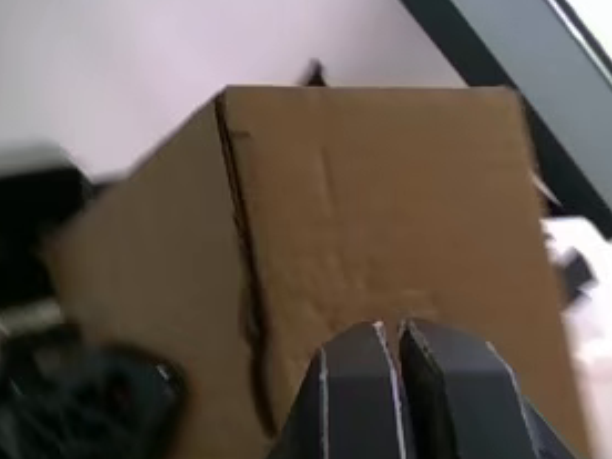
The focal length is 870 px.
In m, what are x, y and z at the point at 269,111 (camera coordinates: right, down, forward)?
(-0.005, -0.018, 0.136)

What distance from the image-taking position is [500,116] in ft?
0.529

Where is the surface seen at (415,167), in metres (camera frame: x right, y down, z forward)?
(0.019, -0.010, 0.148)

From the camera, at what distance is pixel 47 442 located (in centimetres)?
21.4

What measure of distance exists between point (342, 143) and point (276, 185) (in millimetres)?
15

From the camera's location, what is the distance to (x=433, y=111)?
0.153 m

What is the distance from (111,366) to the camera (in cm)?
18.4

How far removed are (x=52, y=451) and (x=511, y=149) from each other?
13.3cm

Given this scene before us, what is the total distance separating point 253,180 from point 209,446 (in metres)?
0.053

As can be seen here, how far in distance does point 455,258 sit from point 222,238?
0.041 metres

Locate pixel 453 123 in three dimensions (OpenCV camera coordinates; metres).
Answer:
(0.026, -0.019, 0.154)

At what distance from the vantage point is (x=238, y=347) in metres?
0.137

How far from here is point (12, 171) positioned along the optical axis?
9.56 inches

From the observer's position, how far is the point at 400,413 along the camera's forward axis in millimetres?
74

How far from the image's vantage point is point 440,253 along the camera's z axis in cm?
14.8

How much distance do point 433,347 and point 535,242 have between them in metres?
0.086

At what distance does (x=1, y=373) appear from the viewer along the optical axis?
22.9cm
